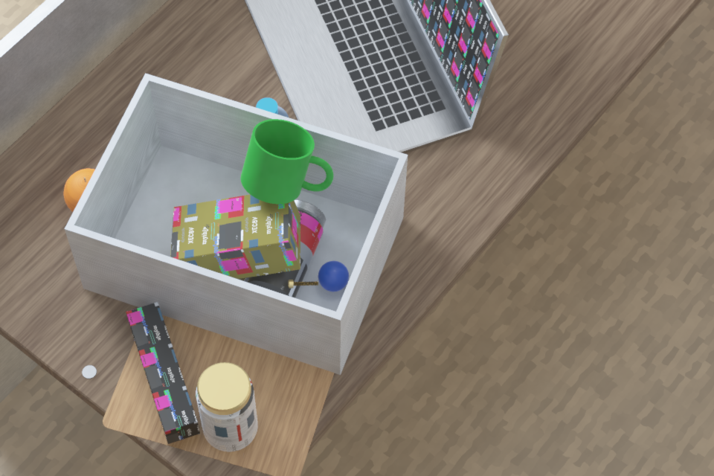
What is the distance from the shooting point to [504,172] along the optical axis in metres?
2.246

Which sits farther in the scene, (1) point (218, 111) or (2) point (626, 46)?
(2) point (626, 46)

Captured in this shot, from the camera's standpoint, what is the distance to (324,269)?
6.954 feet

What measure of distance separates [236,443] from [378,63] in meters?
0.643

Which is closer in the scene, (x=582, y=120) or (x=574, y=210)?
(x=582, y=120)

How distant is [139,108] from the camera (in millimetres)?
2111

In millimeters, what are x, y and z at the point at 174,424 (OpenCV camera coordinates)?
(-237, 242, 2006)

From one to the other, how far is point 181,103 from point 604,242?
111.1 cm

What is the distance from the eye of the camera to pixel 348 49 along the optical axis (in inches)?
91.92

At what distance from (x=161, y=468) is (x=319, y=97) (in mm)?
811

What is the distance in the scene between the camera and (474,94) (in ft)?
7.309

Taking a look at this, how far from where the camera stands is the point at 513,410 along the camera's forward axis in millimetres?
2793

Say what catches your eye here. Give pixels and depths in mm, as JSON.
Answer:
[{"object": "box", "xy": [238, 236], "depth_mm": 2045}, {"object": "bolt", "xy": [301, 283], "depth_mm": 2081}]

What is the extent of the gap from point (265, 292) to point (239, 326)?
0.416 ft

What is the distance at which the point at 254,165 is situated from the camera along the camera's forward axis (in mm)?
2021

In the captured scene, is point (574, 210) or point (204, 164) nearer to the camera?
point (204, 164)

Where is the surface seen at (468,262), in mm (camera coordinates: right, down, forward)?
(158, 35, 2182)

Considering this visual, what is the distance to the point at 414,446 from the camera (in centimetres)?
275.8
